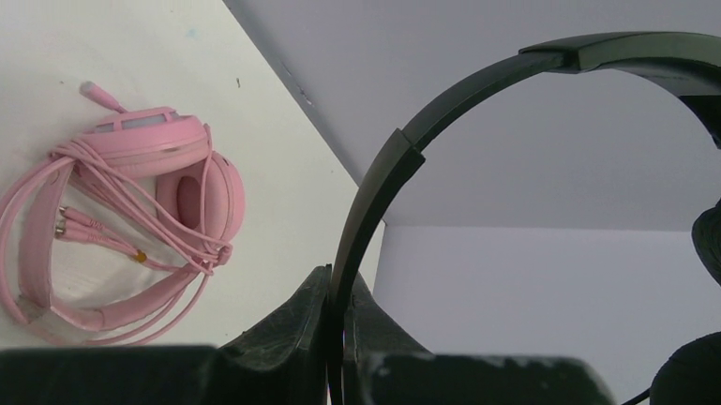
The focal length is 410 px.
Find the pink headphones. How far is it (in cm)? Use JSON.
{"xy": [148, 142], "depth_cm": 30.8}
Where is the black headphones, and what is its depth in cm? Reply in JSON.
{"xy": [692, 63], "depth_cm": 8.8}
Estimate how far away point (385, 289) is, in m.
1.004
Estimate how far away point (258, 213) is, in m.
0.572
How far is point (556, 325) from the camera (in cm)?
82.8
